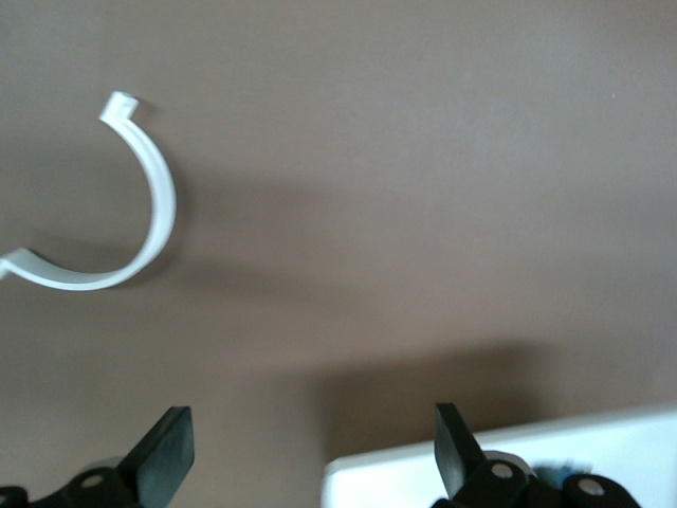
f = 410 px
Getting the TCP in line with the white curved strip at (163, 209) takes 14.1 cm to the left and 8.8 cm up.
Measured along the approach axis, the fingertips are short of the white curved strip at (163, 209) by 18.9 cm.
